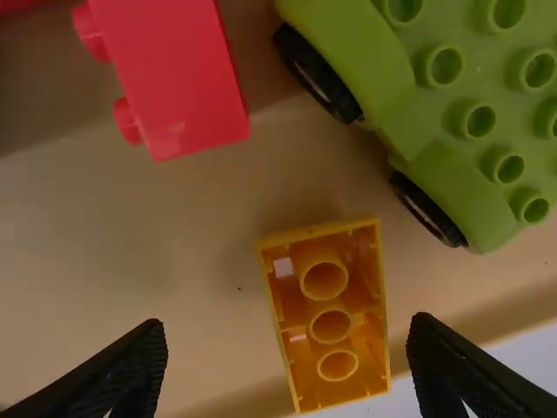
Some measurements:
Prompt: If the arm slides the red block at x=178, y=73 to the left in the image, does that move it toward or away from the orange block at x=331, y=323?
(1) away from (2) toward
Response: (1) away from

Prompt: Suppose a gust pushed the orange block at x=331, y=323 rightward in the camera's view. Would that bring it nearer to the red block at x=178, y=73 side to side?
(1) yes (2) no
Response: (2) no

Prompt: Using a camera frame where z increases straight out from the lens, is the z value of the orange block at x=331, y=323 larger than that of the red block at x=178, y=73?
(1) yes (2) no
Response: (1) yes

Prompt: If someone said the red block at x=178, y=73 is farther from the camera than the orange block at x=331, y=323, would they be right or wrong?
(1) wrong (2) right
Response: (1) wrong

